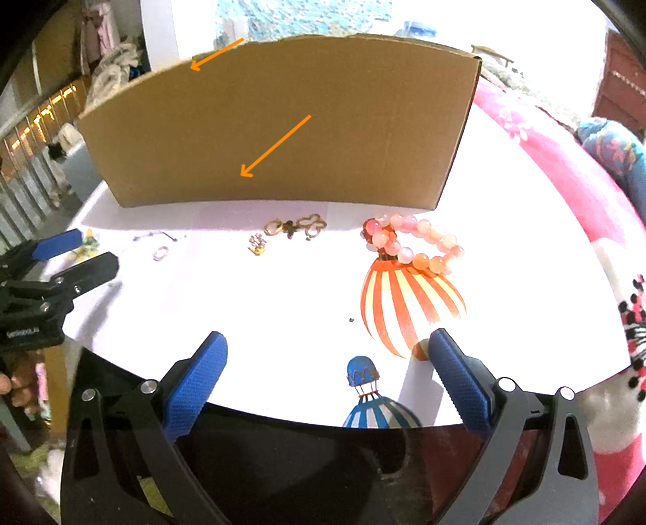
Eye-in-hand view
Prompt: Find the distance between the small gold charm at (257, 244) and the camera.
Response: 5.9 inches

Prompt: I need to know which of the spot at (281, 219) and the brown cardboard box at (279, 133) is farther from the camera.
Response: the spot at (281, 219)

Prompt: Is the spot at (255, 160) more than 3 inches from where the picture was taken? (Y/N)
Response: Y

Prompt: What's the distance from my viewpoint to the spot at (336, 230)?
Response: 6.1 inches

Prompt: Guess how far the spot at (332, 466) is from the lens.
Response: 3.2 inches

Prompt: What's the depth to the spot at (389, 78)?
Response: 3.6 inches

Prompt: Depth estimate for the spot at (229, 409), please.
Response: 3.7 inches

